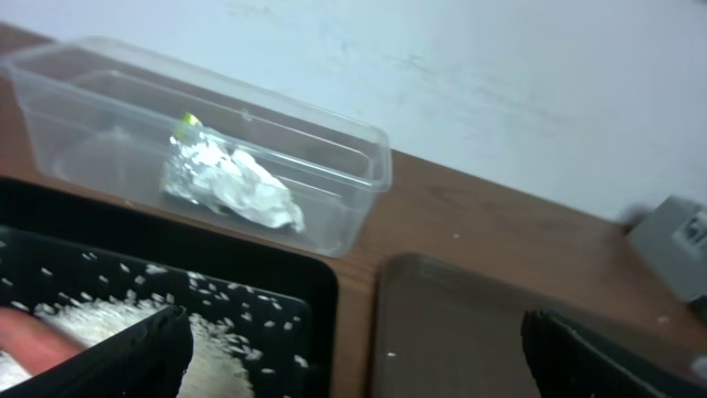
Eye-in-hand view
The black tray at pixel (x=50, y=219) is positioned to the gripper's left.
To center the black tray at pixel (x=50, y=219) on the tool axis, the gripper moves 22.6 cm to the left and 5.7 cm down.
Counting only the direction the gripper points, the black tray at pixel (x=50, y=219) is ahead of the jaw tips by 15.8 cm.
